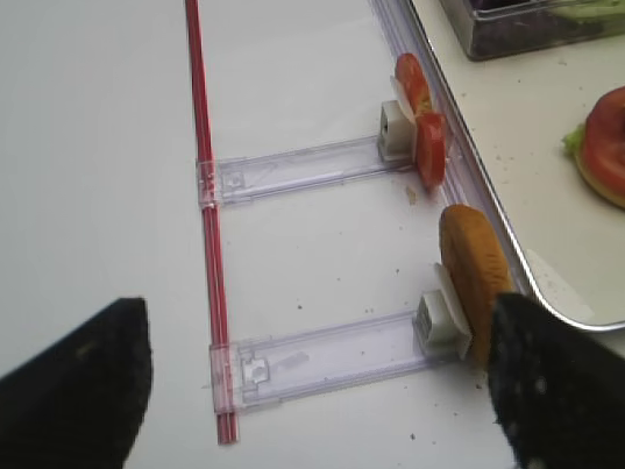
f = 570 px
[INFO] Euclidean distance the surface at (271, 404) to the surface at (484, 382): 0.119 meters
[INFO] sensor-to-surface at (161, 222) distance: 0.394 meters
[INFO] the surface at (50, 112) observed depth: 0.456 meters
[INFO] d(the surface at (165, 327), the surface at (334, 90)): 0.221 meters
